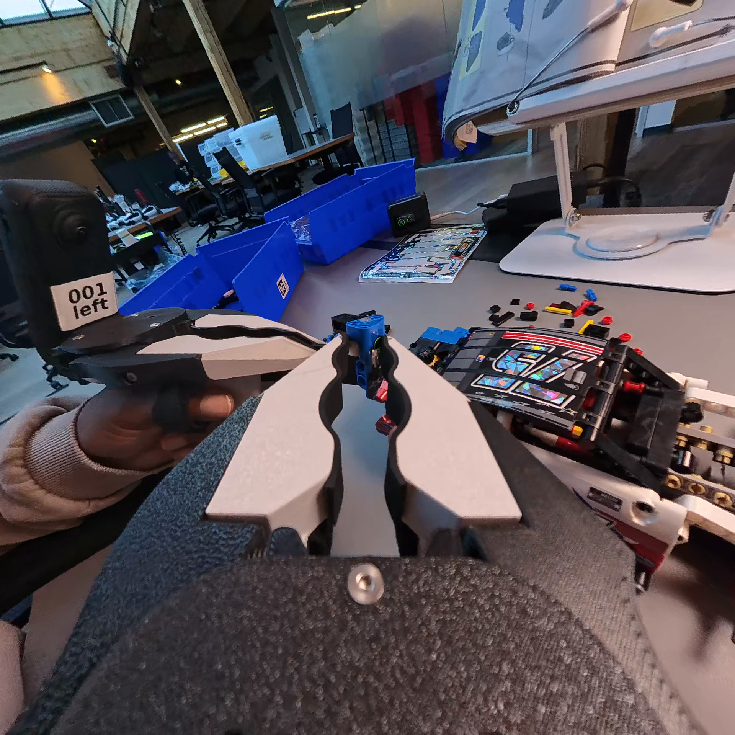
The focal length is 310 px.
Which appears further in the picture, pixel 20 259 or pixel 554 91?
pixel 554 91

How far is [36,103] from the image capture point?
4.921 meters

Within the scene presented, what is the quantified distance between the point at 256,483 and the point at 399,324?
1.083ft

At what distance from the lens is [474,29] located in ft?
1.052

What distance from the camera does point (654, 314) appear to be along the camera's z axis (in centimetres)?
27.0

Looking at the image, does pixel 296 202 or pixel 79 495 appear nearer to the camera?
pixel 79 495

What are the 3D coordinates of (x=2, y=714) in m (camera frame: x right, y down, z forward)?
(-0.212, 0.201, 0.179)

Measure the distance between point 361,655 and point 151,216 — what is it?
308.2cm

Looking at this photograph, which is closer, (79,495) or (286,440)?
(286,440)

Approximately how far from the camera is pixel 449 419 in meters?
0.087

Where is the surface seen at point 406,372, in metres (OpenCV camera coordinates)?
(0.014, 0.002, 0.108)

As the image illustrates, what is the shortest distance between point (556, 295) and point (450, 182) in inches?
154.19

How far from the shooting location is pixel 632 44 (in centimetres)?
24.1

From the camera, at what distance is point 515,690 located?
0.040 m

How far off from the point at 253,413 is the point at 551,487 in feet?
0.255

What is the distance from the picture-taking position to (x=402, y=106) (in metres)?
4.417

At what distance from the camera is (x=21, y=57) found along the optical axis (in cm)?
467.8
